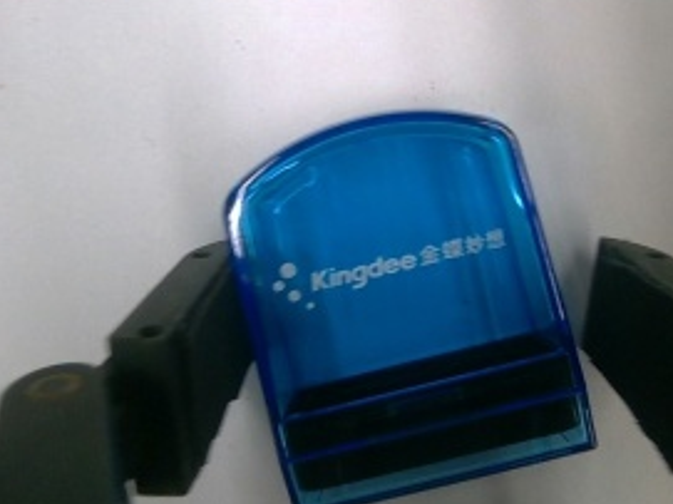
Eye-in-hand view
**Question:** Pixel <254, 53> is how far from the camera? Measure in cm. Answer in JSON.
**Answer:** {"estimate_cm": 10.3}

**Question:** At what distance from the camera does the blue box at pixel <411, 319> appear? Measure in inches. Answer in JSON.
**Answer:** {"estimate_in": 3.7}

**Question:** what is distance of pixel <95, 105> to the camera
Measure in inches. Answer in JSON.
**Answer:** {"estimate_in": 4.2}

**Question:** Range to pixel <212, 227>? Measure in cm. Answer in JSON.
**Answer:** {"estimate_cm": 10.7}

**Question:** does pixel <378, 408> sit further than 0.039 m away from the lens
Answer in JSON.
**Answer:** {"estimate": true}

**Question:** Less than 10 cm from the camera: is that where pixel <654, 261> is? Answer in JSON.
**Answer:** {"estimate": true}

